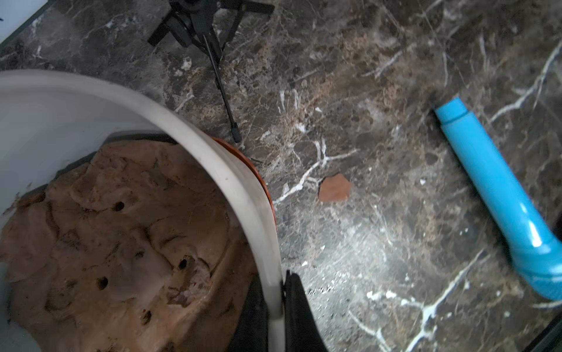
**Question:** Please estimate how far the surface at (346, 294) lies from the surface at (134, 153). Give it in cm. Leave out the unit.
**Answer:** 27

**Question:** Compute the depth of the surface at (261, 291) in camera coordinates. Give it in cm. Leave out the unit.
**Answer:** 8

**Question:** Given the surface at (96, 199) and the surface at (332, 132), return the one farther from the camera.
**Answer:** surface at (332, 132)

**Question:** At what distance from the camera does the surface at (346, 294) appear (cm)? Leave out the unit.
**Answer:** 25

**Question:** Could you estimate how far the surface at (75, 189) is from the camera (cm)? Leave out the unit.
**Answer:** 13

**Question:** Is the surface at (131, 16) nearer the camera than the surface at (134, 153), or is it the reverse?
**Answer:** surface at (134, 153)

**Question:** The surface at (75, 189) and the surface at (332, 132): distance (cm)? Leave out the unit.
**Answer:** 25

